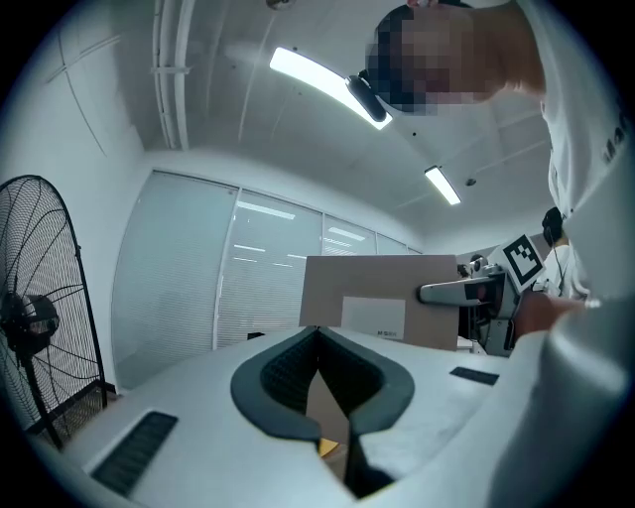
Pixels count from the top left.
the surface at <279, 138> z distance from camera ... 1.96m
the surface at <311, 252> z distance from camera ... 1.84m
the surface at <365, 236> depth estimate ... 2.46m
